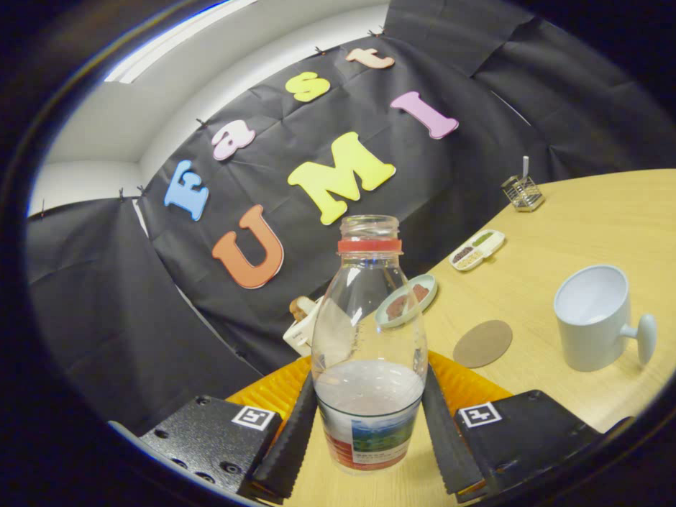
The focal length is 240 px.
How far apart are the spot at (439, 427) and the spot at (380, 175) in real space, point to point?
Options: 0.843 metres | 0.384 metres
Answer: 0.843 metres
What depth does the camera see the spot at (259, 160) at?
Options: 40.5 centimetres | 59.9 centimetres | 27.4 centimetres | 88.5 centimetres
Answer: 88.5 centimetres
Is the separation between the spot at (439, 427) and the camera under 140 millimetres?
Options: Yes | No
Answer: Yes
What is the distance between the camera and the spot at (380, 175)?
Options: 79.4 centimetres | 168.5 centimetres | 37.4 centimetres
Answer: 79.4 centimetres
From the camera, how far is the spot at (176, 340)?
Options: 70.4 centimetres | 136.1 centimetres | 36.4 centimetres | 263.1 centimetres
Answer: 70.4 centimetres
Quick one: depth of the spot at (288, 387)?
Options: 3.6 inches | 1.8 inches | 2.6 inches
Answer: 3.6 inches
